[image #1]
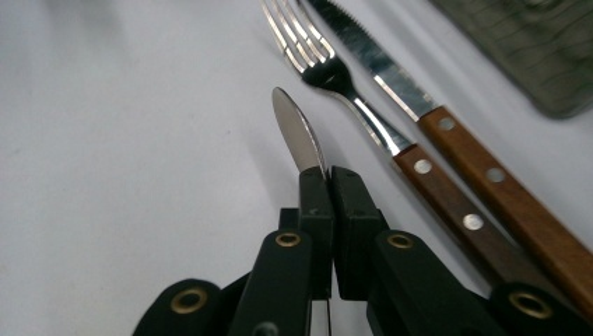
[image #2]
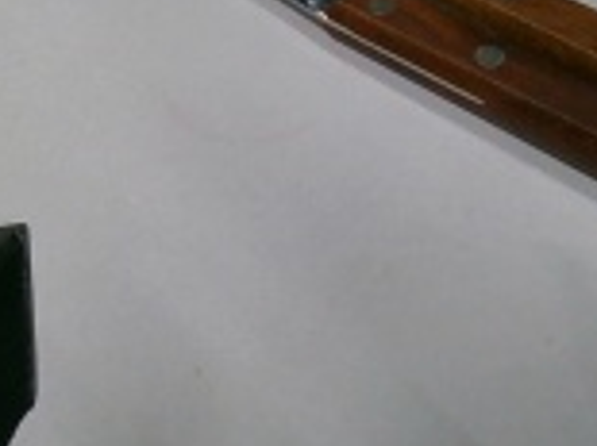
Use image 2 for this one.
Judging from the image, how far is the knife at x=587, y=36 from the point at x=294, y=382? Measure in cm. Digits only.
9
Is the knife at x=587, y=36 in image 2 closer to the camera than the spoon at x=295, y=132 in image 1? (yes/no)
no
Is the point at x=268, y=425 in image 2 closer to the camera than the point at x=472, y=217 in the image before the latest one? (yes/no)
no
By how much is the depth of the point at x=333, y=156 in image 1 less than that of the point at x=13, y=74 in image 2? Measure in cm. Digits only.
5
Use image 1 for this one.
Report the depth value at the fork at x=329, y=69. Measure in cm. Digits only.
15
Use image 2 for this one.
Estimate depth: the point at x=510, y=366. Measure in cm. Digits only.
13
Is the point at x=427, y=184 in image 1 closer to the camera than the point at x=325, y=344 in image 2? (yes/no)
yes
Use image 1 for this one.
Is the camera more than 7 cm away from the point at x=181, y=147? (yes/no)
yes
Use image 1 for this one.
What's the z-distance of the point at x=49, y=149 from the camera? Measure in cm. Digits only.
15
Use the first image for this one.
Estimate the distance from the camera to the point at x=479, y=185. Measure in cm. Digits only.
12
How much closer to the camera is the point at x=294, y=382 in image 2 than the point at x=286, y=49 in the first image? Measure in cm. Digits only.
3
